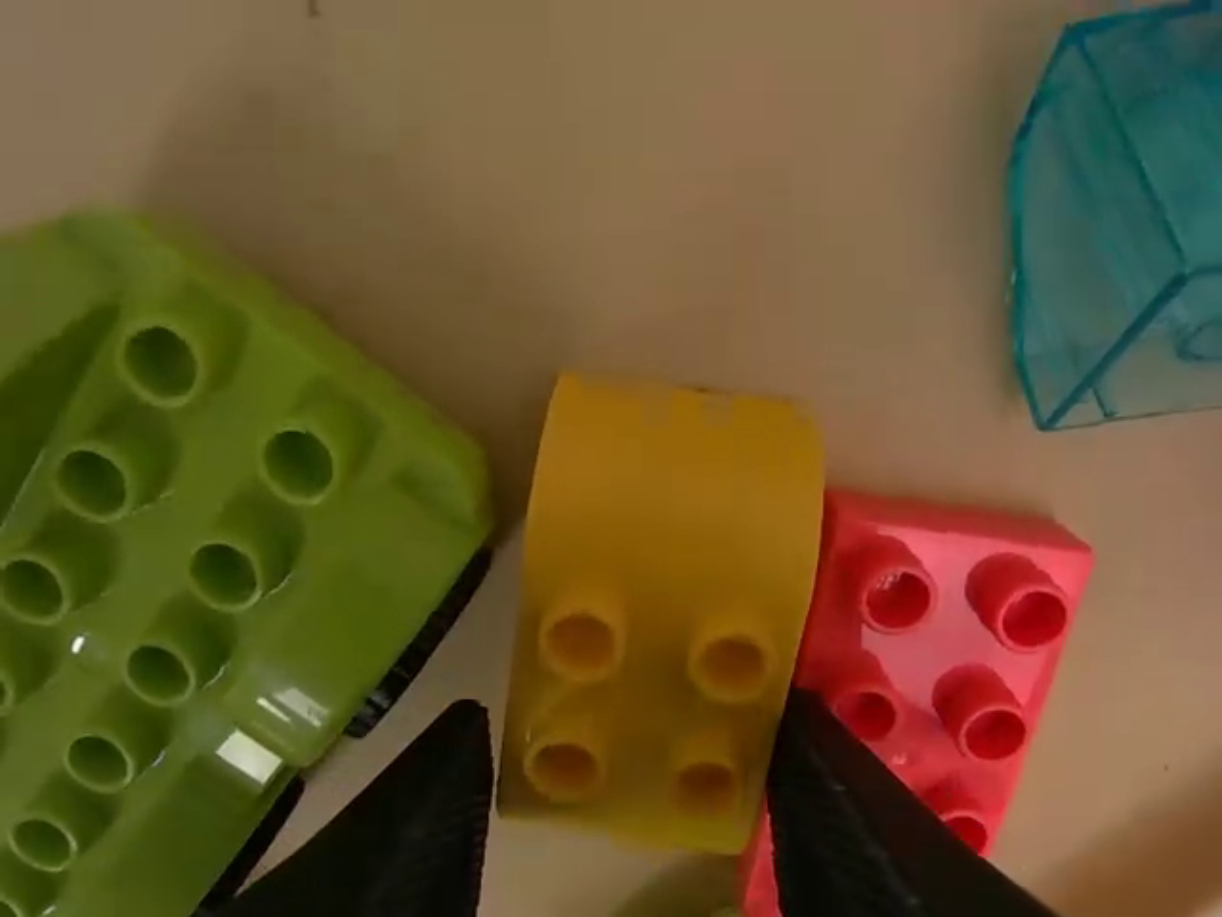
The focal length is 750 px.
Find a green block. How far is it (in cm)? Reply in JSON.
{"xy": [230, 556], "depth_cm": 8.1}
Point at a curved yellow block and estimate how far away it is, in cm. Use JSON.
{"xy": [669, 490], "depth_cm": 7.8}
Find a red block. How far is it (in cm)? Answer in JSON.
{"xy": [965, 660], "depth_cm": 9.4}
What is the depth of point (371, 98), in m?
0.089
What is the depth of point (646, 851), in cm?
11.8
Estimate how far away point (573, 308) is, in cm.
9.4
